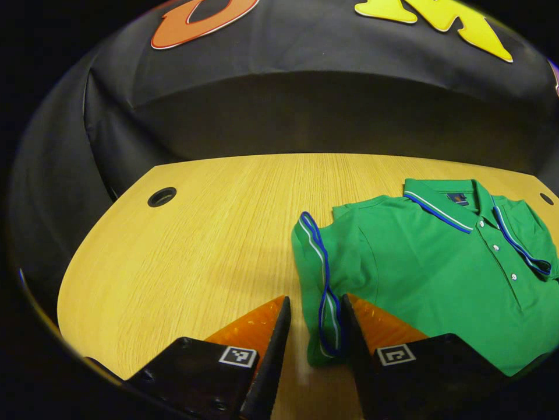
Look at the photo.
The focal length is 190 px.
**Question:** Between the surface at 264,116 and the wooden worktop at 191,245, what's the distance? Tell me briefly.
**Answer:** Just about 8.1 inches.

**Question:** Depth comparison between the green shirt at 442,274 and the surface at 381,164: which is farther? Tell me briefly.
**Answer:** The surface at 381,164 is farther.

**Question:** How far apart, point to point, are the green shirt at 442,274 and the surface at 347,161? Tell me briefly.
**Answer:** They're about 8.0 inches apart.

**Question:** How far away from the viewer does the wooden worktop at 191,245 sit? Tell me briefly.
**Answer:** The depth is 6.5 inches.

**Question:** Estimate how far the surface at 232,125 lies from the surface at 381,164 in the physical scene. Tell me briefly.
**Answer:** The distance is about 9.0 inches.

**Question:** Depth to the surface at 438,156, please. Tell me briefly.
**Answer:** Close to 9.0 inches.

